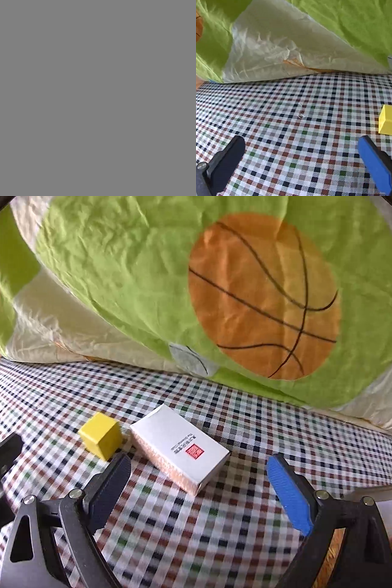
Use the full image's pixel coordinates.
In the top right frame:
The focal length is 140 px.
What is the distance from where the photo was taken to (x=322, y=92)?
22.9 centimetres

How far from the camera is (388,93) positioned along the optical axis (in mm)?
198

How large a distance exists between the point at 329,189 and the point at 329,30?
0.716 ft

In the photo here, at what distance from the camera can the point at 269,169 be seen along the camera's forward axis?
142 millimetres

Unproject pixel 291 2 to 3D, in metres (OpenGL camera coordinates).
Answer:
(-0.006, 0.148, -0.174)

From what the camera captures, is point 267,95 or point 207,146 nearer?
point 207,146

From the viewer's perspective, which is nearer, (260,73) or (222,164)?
(222,164)

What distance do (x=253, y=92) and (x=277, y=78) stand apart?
57 millimetres

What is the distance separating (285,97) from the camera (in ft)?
0.779

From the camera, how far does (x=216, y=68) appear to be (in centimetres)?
25.3

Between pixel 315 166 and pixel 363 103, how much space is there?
126 millimetres

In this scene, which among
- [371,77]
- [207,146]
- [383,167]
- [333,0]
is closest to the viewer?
[383,167]

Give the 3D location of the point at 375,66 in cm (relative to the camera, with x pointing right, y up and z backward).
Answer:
(15.7, 6.1, -22.6)

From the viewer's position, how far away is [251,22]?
0.205 m

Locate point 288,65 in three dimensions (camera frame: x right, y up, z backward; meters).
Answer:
(-0.011, 0.062, -0.255)

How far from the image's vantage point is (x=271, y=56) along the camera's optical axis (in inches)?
9.59

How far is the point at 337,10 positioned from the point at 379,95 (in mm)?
154

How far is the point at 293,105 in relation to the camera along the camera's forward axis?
219 mm

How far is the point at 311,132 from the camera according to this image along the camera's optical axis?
174 millimetres

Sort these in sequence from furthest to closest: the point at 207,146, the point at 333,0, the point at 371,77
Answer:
the point at 371,77 → the point at 207,146 → the point at 333,0

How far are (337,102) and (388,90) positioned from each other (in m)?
0.103

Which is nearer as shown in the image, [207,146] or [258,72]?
[207,146]

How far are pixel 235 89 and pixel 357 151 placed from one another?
26.5 cm
